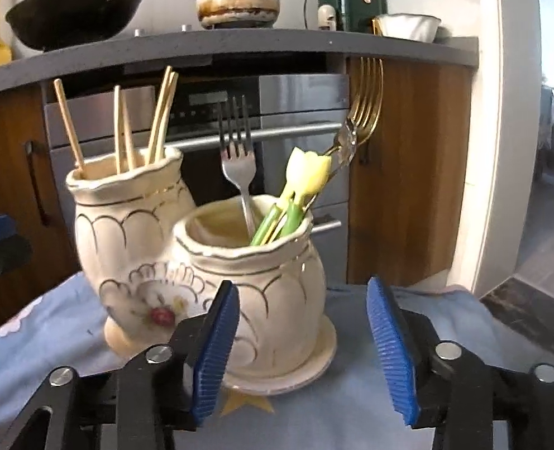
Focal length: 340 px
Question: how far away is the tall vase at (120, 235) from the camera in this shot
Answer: 190 mm

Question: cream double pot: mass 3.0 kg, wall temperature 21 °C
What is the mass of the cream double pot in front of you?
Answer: The cream double pot has a mass of 3.0 kg.

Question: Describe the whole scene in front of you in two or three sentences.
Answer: My two black and blue gripper fingers reach in from the bottom of the view towards a cream double pot on a blue cloth. One pot holds wooden sticks, and the other holds forks and yellow tulip-shaped items with green stems. Behind it are a dark kitchen counter, brown wooden cabinet doors and a metallic oven front.

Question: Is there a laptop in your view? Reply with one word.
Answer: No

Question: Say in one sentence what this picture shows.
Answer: Two joined cream ceramic pots holding forks, wooden sticks and yellow tulip-shaped items stand on a blue cloth in front of a kitchen counter, with my gripper's fingers in the foreground.

